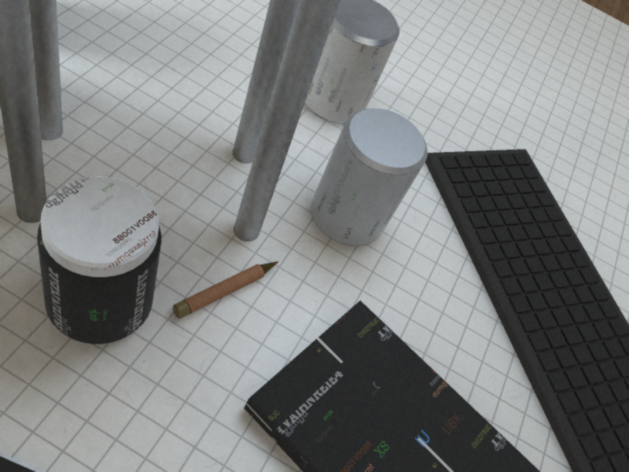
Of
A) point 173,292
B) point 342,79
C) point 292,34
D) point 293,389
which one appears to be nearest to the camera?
point 292,34

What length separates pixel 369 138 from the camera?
0.528 metres

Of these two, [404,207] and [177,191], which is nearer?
[177,191]

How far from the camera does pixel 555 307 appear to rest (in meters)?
0.606

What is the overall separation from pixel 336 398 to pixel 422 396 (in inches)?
2.82

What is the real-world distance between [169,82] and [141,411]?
1.127 feet

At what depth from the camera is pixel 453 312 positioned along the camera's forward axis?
58.8cm

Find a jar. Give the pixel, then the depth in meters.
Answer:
(98,259), 0.401 meters

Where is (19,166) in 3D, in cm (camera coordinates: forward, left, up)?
(47.1, 21.4, 5.0)

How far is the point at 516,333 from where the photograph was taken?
22.70 inches

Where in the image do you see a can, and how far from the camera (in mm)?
[367, 175], 522 mm

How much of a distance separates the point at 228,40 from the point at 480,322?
40.8 centimetres

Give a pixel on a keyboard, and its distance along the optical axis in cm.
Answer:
(545, 299), 60.6 cm

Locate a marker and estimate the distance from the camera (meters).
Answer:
(221, 289), 0.523 meters

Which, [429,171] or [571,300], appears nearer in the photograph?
[571,300]

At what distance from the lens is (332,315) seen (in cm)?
55.2

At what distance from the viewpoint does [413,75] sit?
77.8 centimetres

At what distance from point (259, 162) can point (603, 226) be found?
0.422 metres

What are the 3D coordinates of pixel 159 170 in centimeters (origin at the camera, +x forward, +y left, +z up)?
(59.2, 14.2, 6.0)

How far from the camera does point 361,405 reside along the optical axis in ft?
1.605

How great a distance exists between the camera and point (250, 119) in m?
0.579
